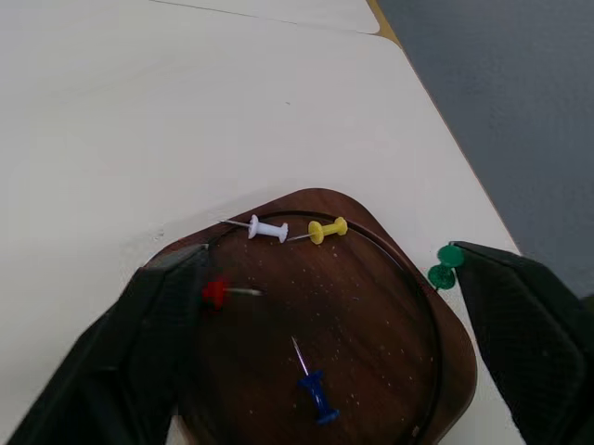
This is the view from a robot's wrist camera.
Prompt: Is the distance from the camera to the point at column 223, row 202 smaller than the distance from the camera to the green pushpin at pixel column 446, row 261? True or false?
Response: false

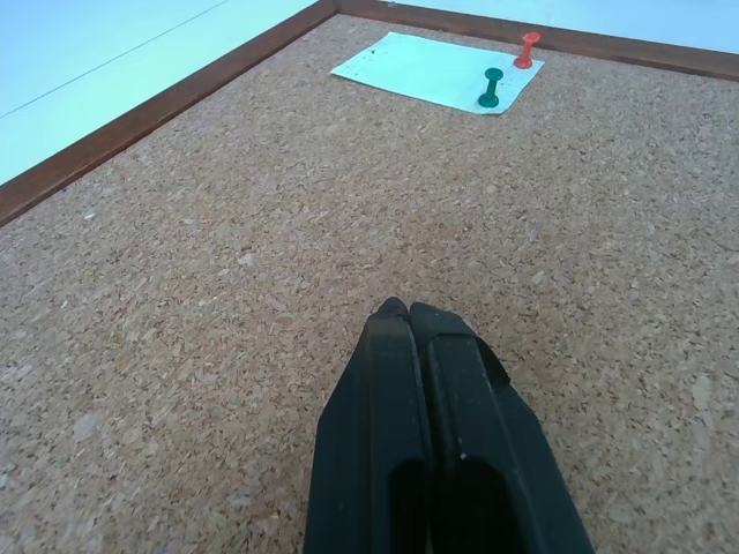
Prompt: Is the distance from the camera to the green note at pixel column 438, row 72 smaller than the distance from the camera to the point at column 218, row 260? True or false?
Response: false

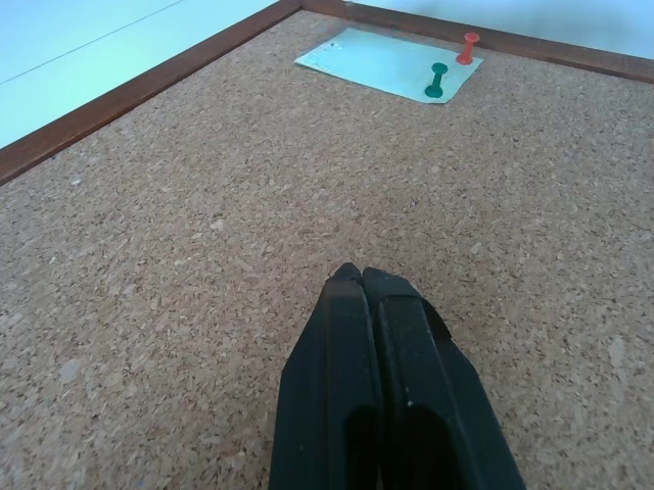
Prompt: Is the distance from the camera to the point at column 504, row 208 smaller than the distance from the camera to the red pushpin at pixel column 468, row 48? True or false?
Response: true

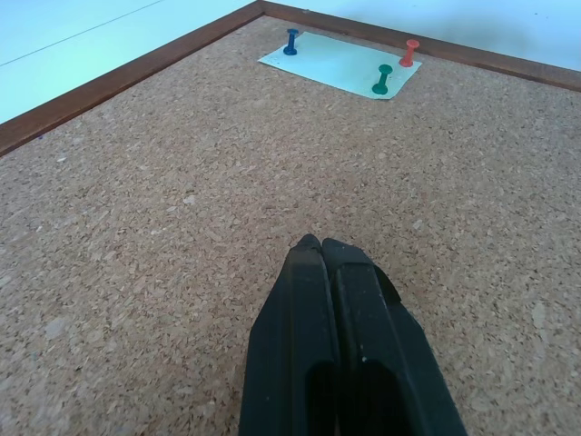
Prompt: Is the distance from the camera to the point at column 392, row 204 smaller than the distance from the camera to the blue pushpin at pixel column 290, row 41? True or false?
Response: true

